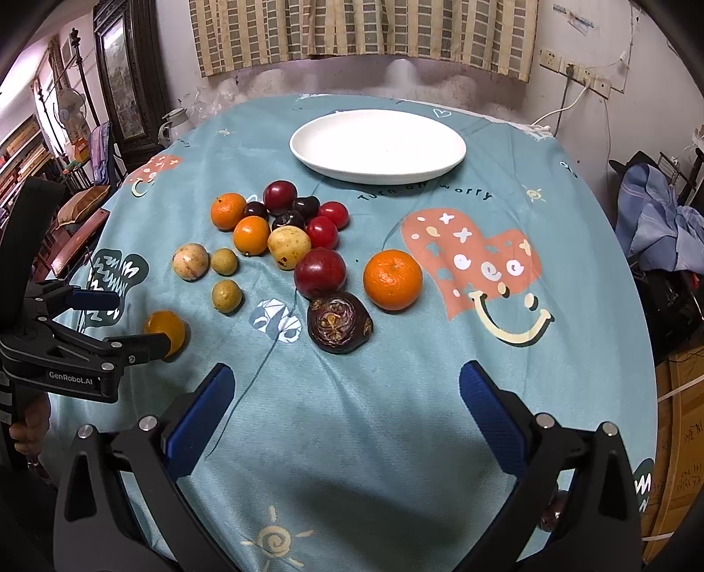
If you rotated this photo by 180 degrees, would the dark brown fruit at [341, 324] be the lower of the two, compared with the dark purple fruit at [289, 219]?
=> no
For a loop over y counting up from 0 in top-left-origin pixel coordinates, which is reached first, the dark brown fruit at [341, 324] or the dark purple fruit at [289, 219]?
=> the dark purple fruit
